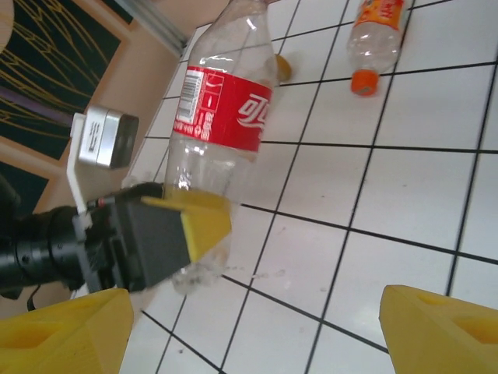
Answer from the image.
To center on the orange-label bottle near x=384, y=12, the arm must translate right.
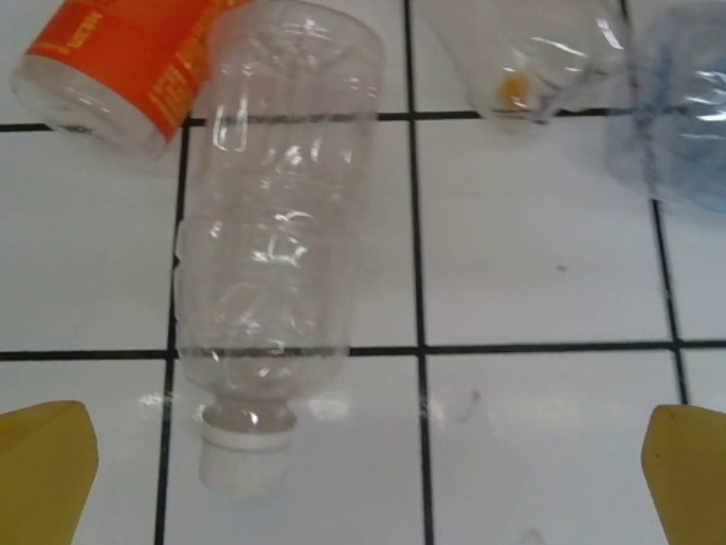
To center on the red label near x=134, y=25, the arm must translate left.
